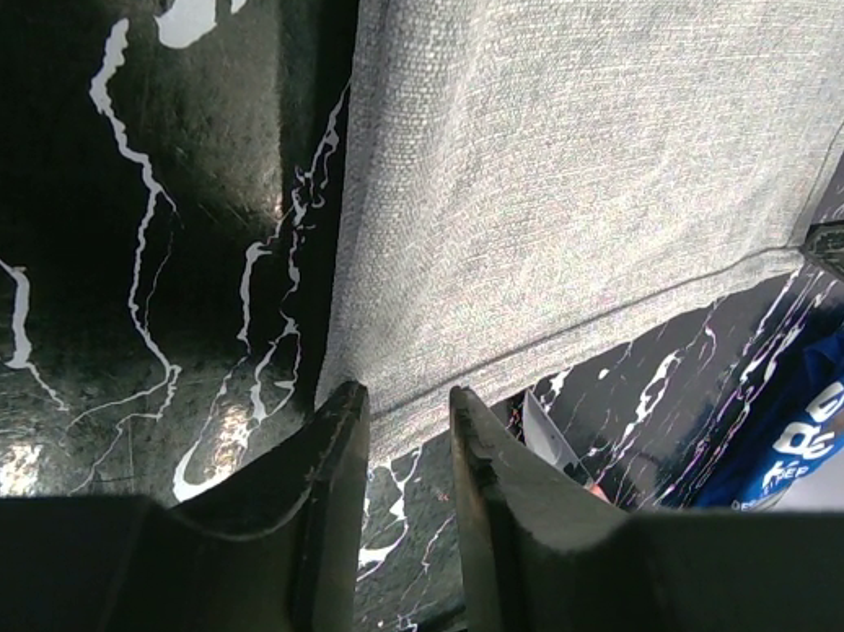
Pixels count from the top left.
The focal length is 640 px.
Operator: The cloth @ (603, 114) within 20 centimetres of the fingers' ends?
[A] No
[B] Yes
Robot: [B] Yes
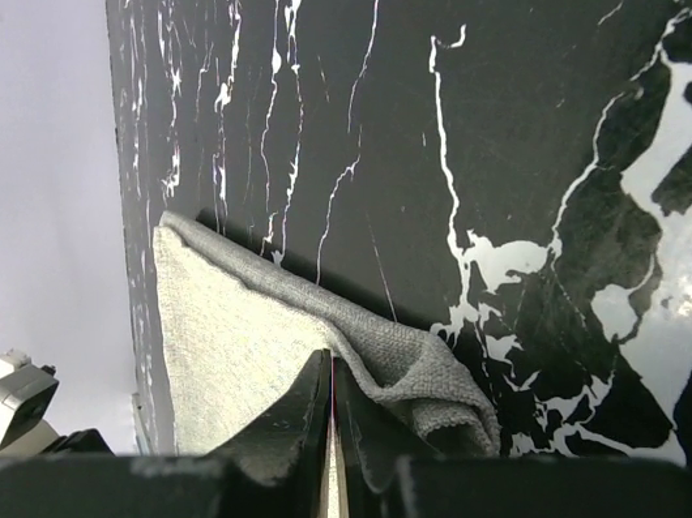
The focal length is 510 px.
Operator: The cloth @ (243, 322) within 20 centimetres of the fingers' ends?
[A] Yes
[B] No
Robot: [A] Yes
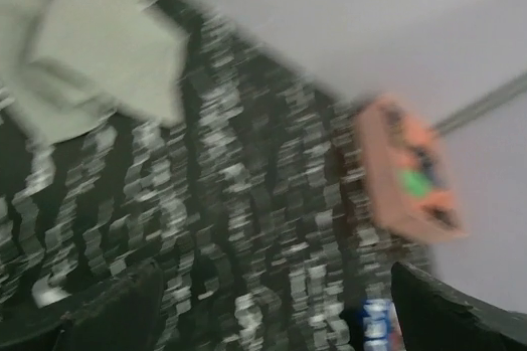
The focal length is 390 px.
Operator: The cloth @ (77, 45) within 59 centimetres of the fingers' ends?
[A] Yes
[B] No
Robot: [A] Yes
